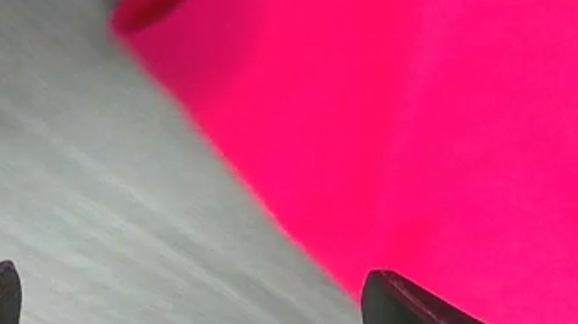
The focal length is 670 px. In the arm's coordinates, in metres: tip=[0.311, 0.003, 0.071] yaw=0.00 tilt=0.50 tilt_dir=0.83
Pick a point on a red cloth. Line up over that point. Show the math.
Red cloth: at (460, 39)
Where the gripper would land: (129, 170)
Offset right in the image: about 0.109 m
Offset up in the image: about 0.031 m
Image right, in the arm's axes = (cos(yaw), sin(yaw)) = (cos(0.00), sin(0.00)) = (1.000, 0.000)
Image up, in the arm's axes = (-sin(yaw), cos(yaw)) = (0.000, 1.000)
Move = offset right * image right + offset up * image up = 0.109 * (1.000, 0.000) + 0.031 * (0.000, 1.000) = (0.109, 0.031) m
Target = tip + move = (0.311, 0.003) + (0.109, 0.031) = (0.420, 0.034) m
Length of the move = sqrt(0.109^2 + 0.031^2) = 0.113 m
Lined up before the move (within 0.02 m)? 0.113 >= 0.02, so no
